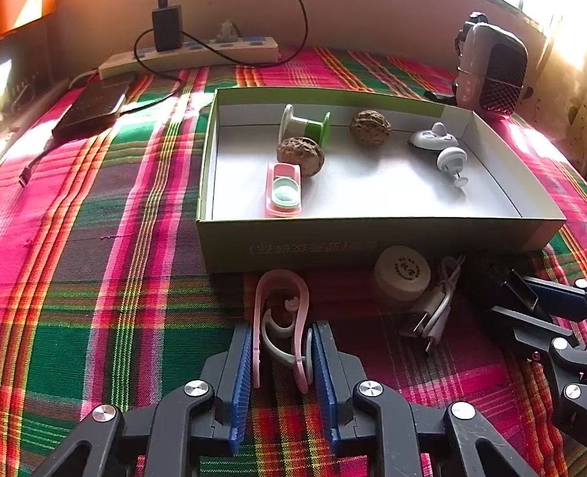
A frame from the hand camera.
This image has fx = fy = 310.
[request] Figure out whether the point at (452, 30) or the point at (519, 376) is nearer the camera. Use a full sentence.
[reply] Between the point at (452, 30) and the point at (519, 376), the nearer to the camera turns out to be the point at (519, 376).
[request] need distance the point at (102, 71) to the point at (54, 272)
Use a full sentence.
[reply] The point at (102, 71) and the point at (54, 272) are 0.338m apart.
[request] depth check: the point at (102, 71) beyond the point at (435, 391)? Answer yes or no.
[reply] yes
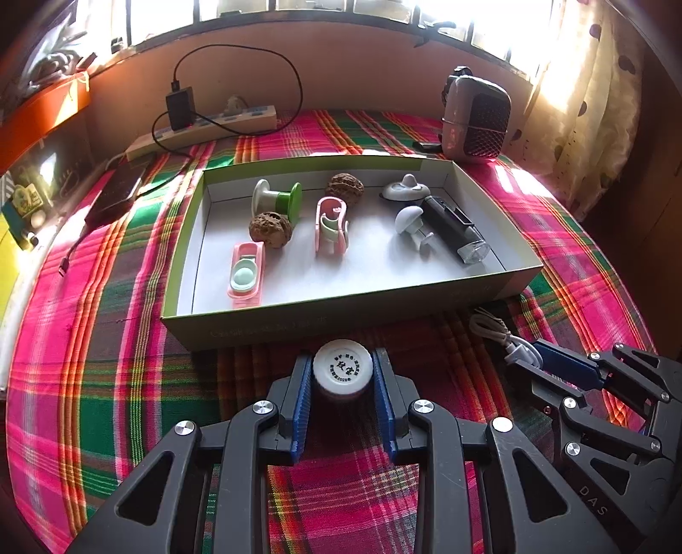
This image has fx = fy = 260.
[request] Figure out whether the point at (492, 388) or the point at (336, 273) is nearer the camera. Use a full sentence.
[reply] Between the point at (492, 388) and the point at (336, 273), the nearer to the camera turns out to be the point at (492, 388).
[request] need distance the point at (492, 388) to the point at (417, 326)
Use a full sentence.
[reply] The point at (492, 388) and the point at (417, 326) are 0.062m apart.
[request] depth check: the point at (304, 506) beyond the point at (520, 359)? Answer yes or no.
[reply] no
